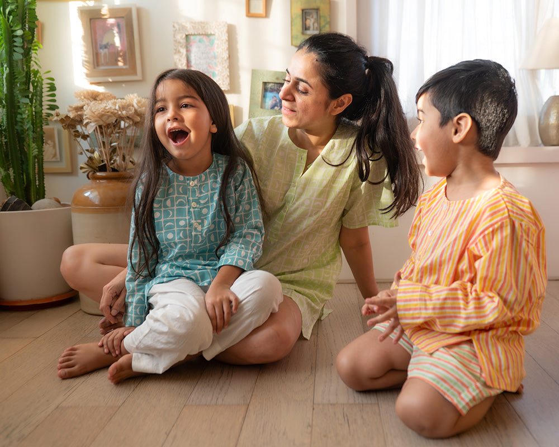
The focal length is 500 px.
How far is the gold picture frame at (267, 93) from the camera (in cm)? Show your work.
Endpoints: (266, 70), (266, 116)
True size: about 18.4 cm
Apparent size = 116 - 70 = 46 px
Depth = focal length * true size / apparent size = 500 * 18.4 / 46 = 200.0 cm
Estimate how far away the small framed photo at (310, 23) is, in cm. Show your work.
Endpoints: (310, 8), (310, 34)
True size: about 10.3 cm
Apparent size = 34 - 8 = 26 px
Depth = focal length * true size / apparent size = 500 * 10.3 / 26 = 198.1 cm
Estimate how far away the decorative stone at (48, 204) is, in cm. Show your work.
Endpoints: (31, 206), (61, 203)
True size: about 11.2 cm
Apparent size = sqrt((61 - 31)^2 + (206 - 203)^2) = 30 px
Depth = focal length * true size / apparent size = 500 * 11.2 / 30 = 186.7 cm
